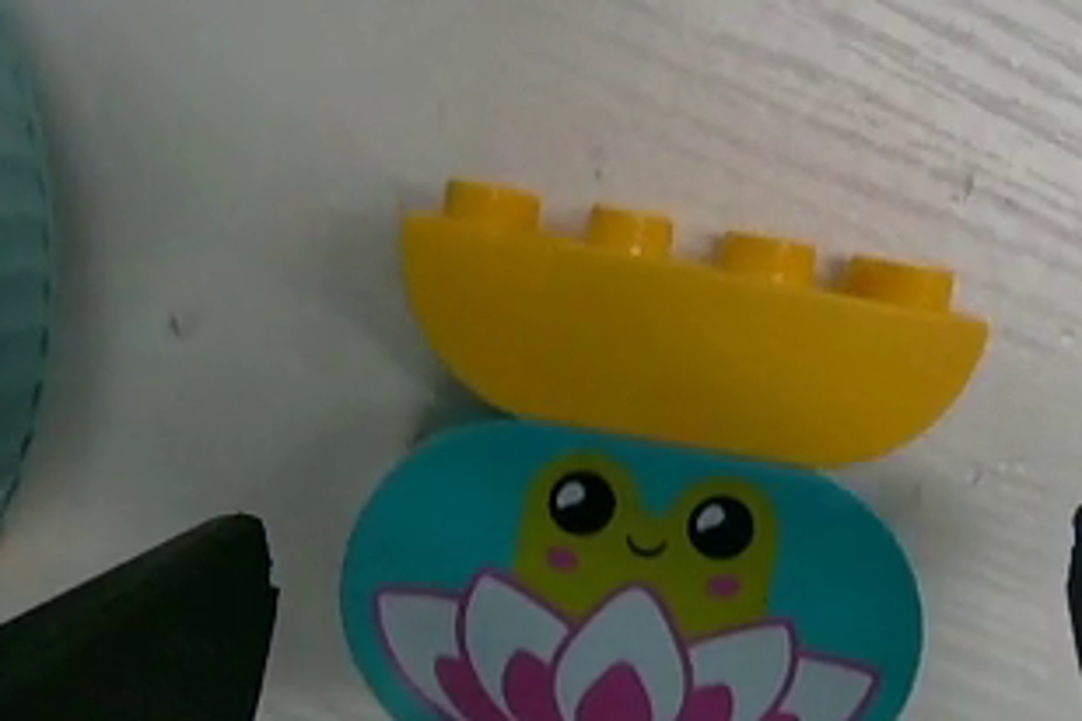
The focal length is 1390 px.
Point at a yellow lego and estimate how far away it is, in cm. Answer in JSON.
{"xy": [590, 330], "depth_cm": 14.6}
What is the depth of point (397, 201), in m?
0.173
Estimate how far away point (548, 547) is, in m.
0.148
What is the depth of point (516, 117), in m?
0.173
